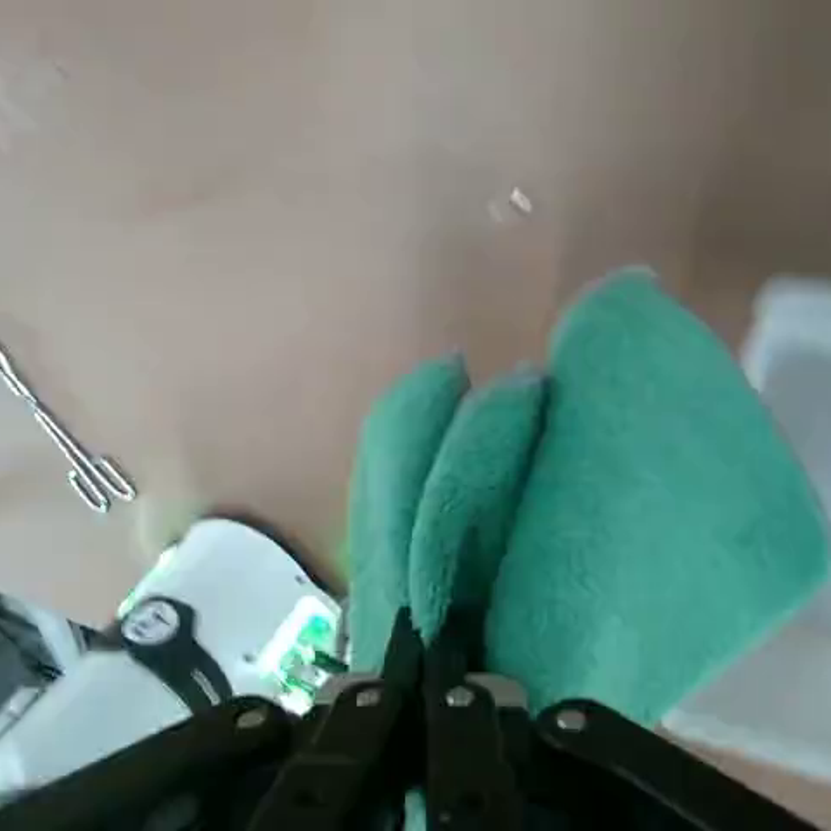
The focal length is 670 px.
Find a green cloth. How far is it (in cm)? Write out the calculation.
Position in the image: (618, 506)
Opposite edges: (353, 654), (763, 408)
Apparent size = √((763 − 353)² + (654 − 408)²) = 478 px
True size ≈ 14.0 cm
Depth = focal length × true size ÷ apparent size = 670 × 14.0 ÷ 478 = 19.6 cm
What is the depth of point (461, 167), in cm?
37.0
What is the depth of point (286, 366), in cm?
48.7
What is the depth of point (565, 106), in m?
0.336
